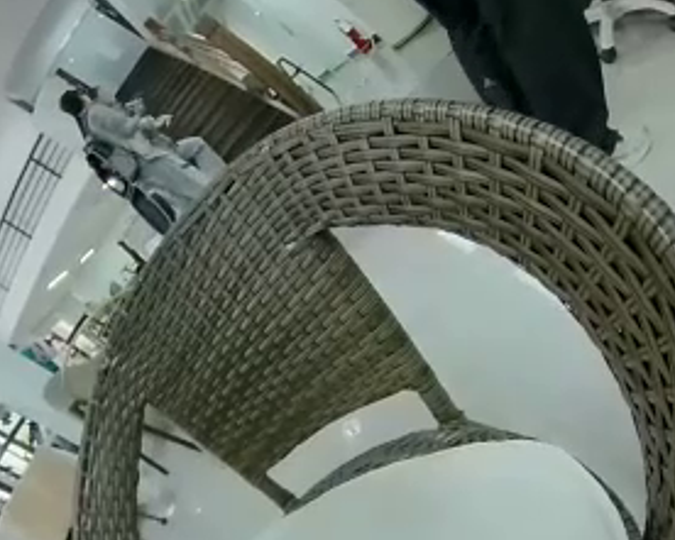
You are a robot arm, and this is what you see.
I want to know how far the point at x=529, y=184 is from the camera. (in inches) 6.3 inches
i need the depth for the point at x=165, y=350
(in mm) 329 millimeters
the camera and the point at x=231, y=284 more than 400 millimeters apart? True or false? False
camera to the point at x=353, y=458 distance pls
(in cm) 36.4 centimeters
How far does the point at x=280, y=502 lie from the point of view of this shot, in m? 0.359 meters
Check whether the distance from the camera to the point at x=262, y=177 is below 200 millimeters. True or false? False
